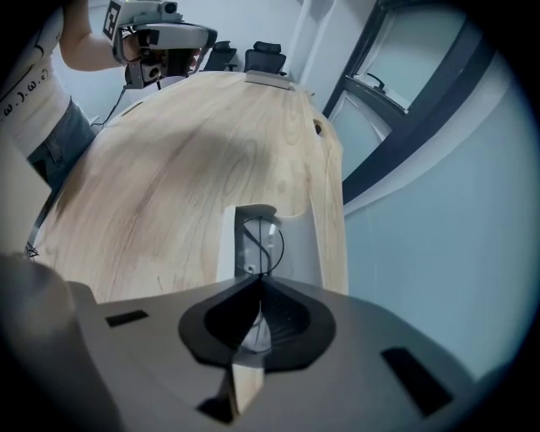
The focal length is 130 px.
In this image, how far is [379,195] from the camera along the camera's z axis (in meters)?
0.448

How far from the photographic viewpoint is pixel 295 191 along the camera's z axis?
7.50 inches

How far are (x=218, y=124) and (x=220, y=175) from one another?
0.146 meters

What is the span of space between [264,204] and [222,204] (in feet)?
0.179

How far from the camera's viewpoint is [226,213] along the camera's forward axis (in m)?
0.152

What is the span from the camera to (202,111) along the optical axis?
0.241 m

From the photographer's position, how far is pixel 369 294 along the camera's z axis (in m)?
0.394

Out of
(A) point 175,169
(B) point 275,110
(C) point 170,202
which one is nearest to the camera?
(C) point 170,202

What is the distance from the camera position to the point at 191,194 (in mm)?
156

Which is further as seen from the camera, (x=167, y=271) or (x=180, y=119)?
(x=180, y=119)

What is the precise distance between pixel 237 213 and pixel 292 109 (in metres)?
0.382

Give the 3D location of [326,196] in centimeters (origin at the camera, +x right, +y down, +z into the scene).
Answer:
(10.0, -3.1, 20.0)

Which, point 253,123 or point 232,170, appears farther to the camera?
point 253,123

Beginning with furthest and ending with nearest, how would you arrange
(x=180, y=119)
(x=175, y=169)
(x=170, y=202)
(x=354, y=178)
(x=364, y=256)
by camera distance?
(x=354, y=178) > (x=364, y=256) > (x=180, y=119) > (x=175, y=169) > (x=170, y=202)

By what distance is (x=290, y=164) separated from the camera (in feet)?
0.694

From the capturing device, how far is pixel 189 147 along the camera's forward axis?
187 mm

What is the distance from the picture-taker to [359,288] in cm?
44.9

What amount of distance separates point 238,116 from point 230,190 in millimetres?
214

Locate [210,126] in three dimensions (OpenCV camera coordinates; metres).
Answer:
(-0.116, -0.180, 0.218)

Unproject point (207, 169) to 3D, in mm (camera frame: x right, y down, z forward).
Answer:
(-90, -69, 176)

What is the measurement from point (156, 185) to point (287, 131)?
10.79 inches

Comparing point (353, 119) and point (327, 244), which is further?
point (353, 119)

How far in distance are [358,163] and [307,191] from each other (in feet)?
2.184
